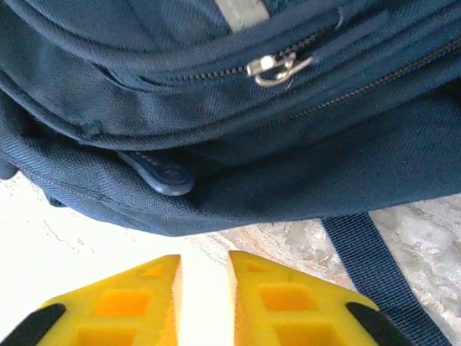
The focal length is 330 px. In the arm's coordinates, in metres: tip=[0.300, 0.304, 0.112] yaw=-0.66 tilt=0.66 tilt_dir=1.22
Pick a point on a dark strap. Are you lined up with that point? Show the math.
Dark strap: at (374, 274)
Spot straight below the gripper: (242, 237)
Gap right in the picture ~ 0.065 m
Gap up in the picture ~ -0.018 m
Picture right, in the arm's axes = (cos(yaw), sin(yaw)) = (cos(-0.66), sin(-0.66)) = (0.790, -0.613)
Picture up, in the arm's axes = (-sin(yaw), cos(yaw)) = (0.613, 0.790)
Move = gap right * picture right + gap up * picture up = 0.065 * (0.790, -0.613) + (-0.018) * (0.613, 0.790) = (0.040, -0.054) m
Goal = tip + move = (0.300, 0.304) + (0.040, -0.054) = (0.340, 0.250) m
Length of the move = sqrt(0.040**2 + (-0.054)**2) = 0.067 m
Lined up (within 0.02 m)? 0.067 >= 0.02, so no
